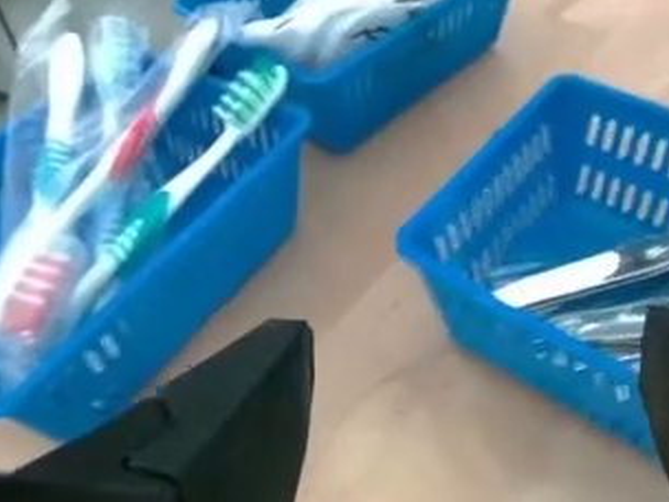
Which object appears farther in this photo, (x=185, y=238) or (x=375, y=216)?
(x=375, y=216)

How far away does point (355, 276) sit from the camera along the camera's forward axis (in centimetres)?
29.5

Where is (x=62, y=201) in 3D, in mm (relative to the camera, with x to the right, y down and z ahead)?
(-93, -17, 256)

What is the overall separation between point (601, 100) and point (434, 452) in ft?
0.475

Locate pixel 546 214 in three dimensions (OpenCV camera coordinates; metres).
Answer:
(0.090, -0.015, 0.292)

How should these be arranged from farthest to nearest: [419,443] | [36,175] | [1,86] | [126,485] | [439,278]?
[1,86] > [36,175] > [419,443] > [439,278] > [126,485]

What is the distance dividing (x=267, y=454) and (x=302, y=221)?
0.240 metres

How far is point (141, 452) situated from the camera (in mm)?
66

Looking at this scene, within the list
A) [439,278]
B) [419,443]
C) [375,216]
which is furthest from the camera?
[375,216]

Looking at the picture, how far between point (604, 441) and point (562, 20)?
0.837 ft

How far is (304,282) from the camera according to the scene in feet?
0.975

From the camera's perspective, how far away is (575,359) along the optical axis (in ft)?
0.652

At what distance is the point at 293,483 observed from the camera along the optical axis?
0.310ft

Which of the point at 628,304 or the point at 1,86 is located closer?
the point at 628,304

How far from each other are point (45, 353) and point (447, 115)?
0.700ft

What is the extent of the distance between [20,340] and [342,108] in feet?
0.523

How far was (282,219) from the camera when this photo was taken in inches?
11.79

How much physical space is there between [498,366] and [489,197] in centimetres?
6.2

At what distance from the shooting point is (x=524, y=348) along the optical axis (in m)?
0.223

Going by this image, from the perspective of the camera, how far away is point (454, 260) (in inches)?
10.03

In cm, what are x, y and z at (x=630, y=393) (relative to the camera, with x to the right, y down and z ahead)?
(8.4, 4.0, 19.6)

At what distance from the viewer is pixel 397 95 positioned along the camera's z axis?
1.123 ft
